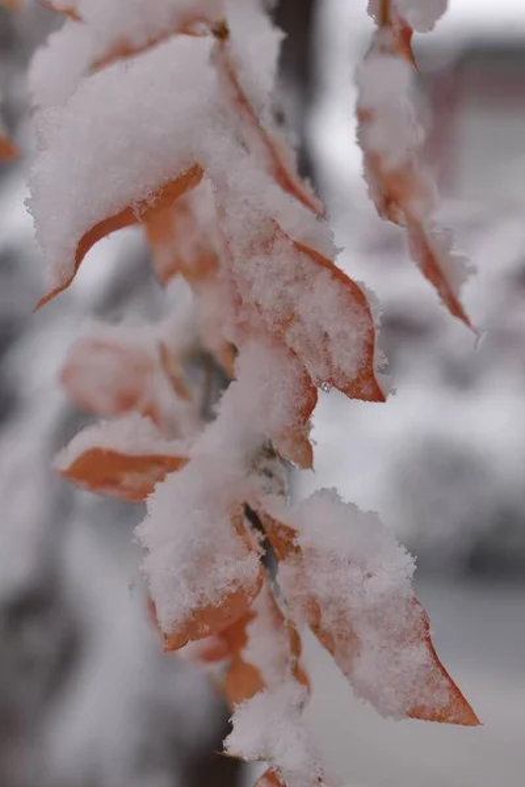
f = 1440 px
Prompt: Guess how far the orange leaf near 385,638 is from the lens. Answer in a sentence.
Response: The orange leaf near 385,638 sits 29.0 cm from the camera.

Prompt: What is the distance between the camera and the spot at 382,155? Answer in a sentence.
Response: By my estimate, the spot at 382,155 is 32.9 cm from the camera.

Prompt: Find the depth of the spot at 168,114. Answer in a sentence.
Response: The z-distance from the camera to the spot at 168,114 is 29.9 cm.

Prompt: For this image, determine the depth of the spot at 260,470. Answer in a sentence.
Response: The spot at 260,470 has a depth from the camera of 32.3 cm.

